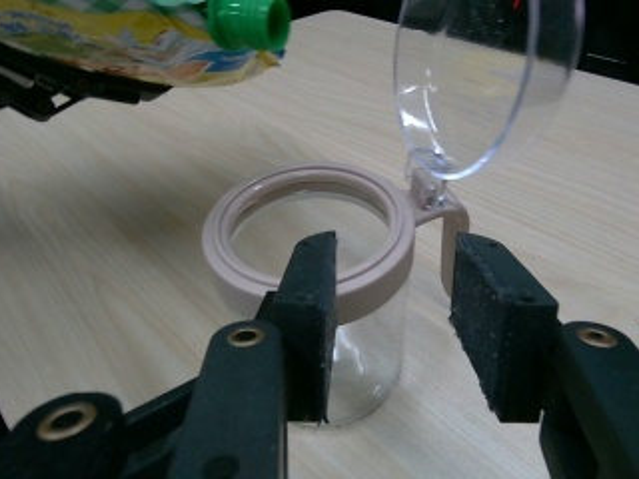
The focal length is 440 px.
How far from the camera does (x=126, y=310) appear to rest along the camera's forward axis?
0.261 m

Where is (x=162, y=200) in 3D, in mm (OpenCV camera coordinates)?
(-117, -29, 340)

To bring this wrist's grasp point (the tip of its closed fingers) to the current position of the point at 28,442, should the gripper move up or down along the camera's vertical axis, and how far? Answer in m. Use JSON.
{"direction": "down", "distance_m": 0.018}

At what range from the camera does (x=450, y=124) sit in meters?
0.156

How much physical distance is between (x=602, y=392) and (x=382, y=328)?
4.56 inches

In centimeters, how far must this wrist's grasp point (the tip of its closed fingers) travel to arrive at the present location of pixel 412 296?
14.9

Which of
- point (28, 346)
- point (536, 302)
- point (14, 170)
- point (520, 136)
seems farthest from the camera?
point (14, 170)

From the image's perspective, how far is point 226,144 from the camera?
0.397 metres

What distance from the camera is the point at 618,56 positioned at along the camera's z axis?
5.535 ft

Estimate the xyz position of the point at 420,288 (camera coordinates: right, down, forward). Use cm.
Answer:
(6.1, 2.9, 25.6)

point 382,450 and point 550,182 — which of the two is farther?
point 550,182

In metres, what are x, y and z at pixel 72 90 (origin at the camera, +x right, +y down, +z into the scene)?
(-0.133, -0.081, 0.247)

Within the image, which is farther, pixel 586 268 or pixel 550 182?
pixel 550 182

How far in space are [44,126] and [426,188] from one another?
0.424 m

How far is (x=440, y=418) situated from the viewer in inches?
7.77

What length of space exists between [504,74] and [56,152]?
39.7 centimetres

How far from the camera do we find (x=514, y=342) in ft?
0.238

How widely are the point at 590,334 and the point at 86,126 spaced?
47.4 centimetres

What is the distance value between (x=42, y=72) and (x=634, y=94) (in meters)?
0.522

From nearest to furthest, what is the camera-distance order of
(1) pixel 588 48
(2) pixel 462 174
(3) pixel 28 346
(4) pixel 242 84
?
(2) pixel 462 174, (3) pixel 28 346, (4) pixel 242 84, (1) pixel 588 48

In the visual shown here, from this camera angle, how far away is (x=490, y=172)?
1.118 ft

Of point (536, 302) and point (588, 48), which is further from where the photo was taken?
point (588, 48)

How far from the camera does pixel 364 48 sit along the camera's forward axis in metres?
0.563

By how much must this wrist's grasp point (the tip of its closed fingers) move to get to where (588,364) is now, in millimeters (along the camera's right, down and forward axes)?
(21, 12, -51)

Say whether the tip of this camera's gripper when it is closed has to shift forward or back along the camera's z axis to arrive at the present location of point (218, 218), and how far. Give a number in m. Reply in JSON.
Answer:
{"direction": "forward", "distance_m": 0.060}

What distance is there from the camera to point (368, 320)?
0.514 ft

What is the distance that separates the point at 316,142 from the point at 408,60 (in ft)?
0.734
